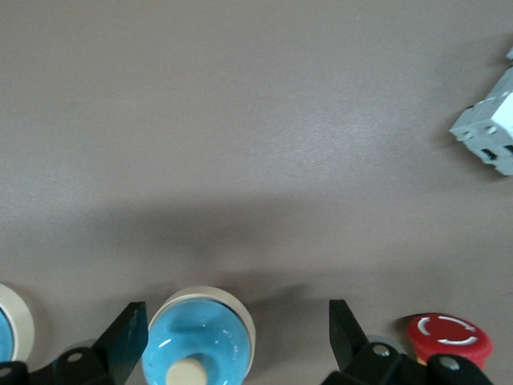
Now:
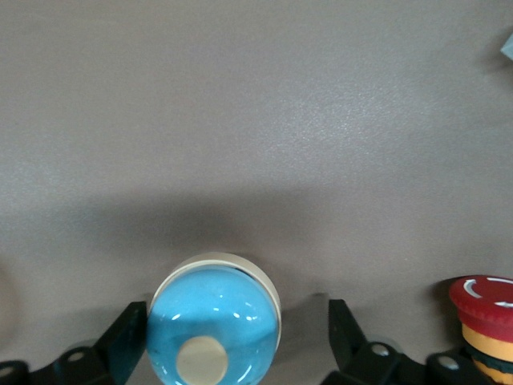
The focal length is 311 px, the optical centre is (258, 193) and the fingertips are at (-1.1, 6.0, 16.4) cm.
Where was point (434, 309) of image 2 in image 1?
[398, 339]
